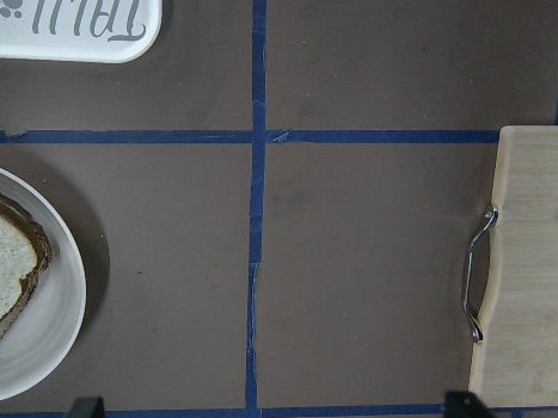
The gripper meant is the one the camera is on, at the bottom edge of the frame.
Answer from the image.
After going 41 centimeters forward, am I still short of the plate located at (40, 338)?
no

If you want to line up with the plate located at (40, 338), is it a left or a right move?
left

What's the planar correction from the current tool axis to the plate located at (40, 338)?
left by 16.5 centimeters and down by 8.0 centimeters

